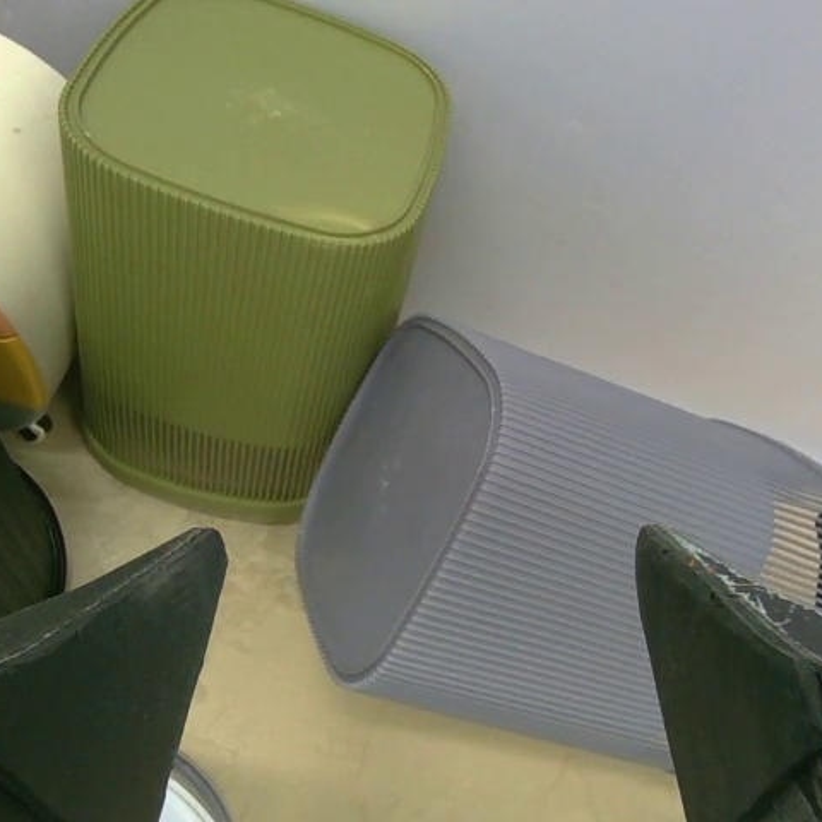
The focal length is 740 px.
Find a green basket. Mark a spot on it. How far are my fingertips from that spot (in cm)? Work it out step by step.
Where the fingertips would meet: pixel (432, 538), depth ≈ 14.8 cm
Green basket: pixel (254, 120), depth ≈ 42.9 cm
Forward = object depth - fingertip depth = 42.9 - 14.8 = 28.1 cm
Right of the fingertips ≈ -11.8 cm
Down from the fingertips ≈ -19.8 cm
Distance = √(forward² + right² + down²) = √(28.1² + (-11.8)² + (-19.8)²) = 36.3 cm
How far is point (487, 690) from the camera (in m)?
0.400
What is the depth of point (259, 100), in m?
0.438
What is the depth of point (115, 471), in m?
0.595
